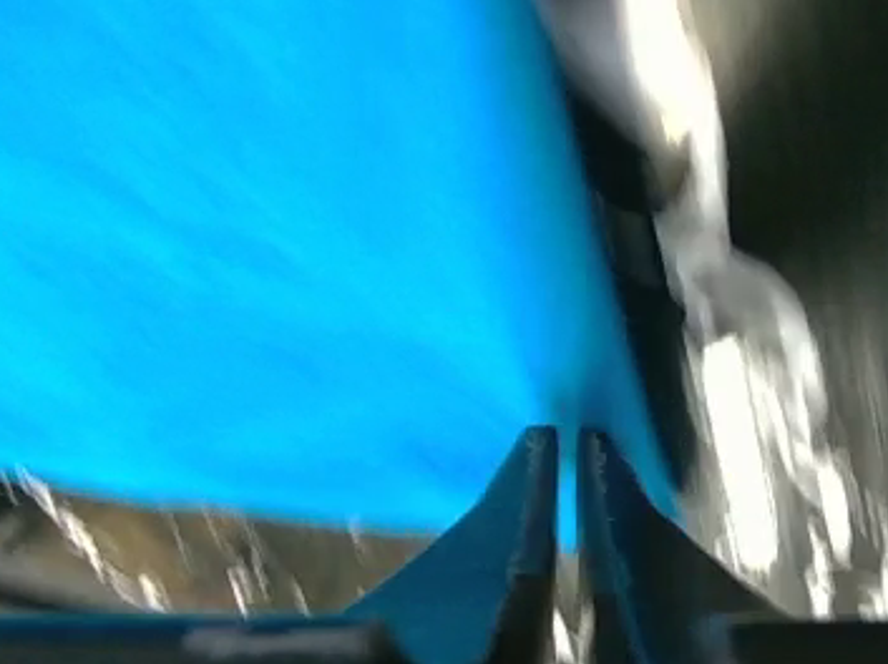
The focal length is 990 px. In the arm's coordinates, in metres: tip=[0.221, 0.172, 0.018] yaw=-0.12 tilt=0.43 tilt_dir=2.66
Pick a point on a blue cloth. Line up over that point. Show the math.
Blue cloth: pixel (172, 192)
Spot straight below the gripper: (593, 400)
Offset right in the picture: about -0.069 m
Offset up in the picture: about 0.027 m
Picture right, in the arm's axes = (cos(yaw), sin(yaw)) = (cos(-0.12), sin(-0.12)) = (0.993, -0.120)
Picture up, in the arm's axes = (-sin(yaw), cos(yaw)) = (0.120, 0.993)
Move = offset right * picture right + offset up * picture up = -0.069 * (0.993, -0.120) + 0.027 * (0.120, 0.993) = (-0.065, 0.035) m
Goal = tip + move = (0.221, 0.172) + (-0.065, 0.035) = (0.156, 0.207) m
Length of the move = sqrt((-0.065)^2 + 0.035^2) = 0.074 m
Lined up before moving (within 0.02 m)? 0.074 >= 0.02, so no
